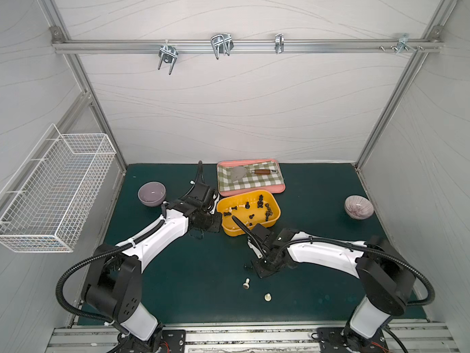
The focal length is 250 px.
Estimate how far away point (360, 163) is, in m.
1.246
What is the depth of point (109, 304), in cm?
44.8
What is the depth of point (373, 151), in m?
1.177
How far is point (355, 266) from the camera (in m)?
0.477
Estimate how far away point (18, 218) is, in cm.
61.5
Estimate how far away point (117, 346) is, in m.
0.606
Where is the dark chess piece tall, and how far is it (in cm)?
(268, 212), 105.1 cm
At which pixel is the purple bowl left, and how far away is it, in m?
(152, 193), 1.078 m
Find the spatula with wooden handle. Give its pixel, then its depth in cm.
(237, 172), 119.2 cm
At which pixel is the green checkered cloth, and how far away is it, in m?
(248, 180), 1.170 m
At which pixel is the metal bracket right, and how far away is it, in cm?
(403, 43), 77.8 cm
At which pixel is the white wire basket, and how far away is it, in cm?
(45, 204), 69.6 cm
